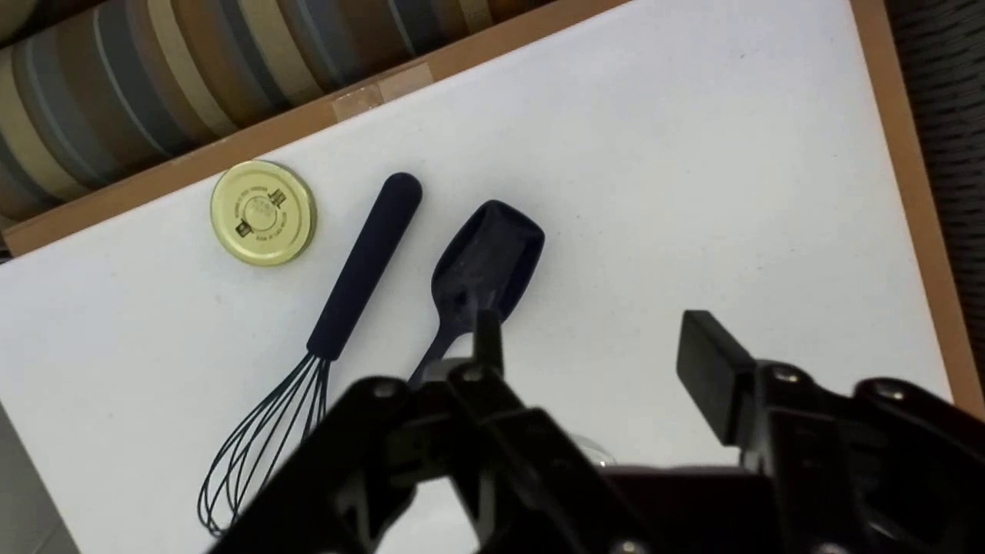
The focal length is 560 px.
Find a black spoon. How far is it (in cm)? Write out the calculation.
Location: (489, 262)
Edges: (432, 276), (505, 320)
Size in the image = sqrt((505 - 432)^2 + (320 - 276)^2) = 85 px
Physical size: about 5.3 cm
Distance from the camera = focal length * physical size / size in the image = 560 * 5.3 / 85 = 34.9 cm
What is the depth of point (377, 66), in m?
0.407
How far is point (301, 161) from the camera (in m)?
0.359
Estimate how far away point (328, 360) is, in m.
0.357
